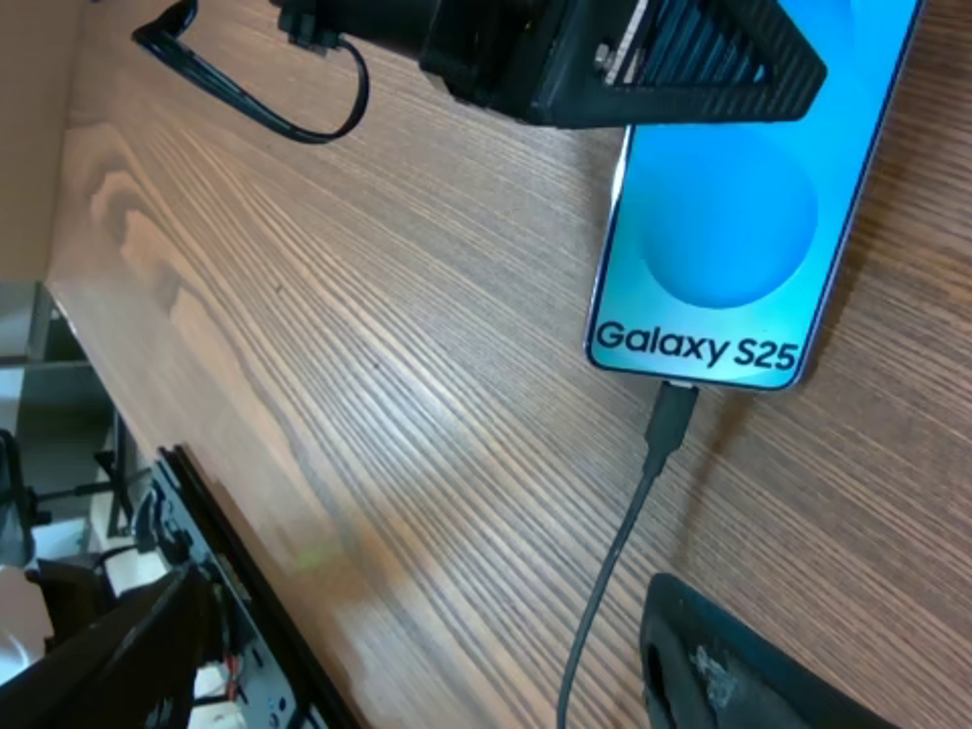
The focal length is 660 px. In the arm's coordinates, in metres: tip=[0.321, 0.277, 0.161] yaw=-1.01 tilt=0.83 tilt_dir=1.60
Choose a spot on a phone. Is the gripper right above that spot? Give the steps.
Phone: pixel (738, 193)
Where the gripper would land: (778, 451)
Offset right in the image ≈ -0.003 m
Offset up in the image ≈ 0.080 m
Image right, in the arm's axes = (cos(yaw), sin(yaw)) = (cos(-1.01), sin(-1.01)) = (0.532, -0.847)
Image up, in the arm's axes = (-sin(yaw), cos(yaw)) = (0.847, 0.532)
Move = offset right × image right + offset up × image up = -0.003 × (0.532, -0.847) + 0.080 × (0.847, 0.532) = (0.066, 0.045) m
New position = tip + move = (0.321, 0.277) + (0.066, 0.045) = (0.387, 0.322) m
Length of the move = √(0.066² + 0.045²) = 0.080 m
Lined up (within 0.02 m)? 0.080 ≥ 0.02, so no
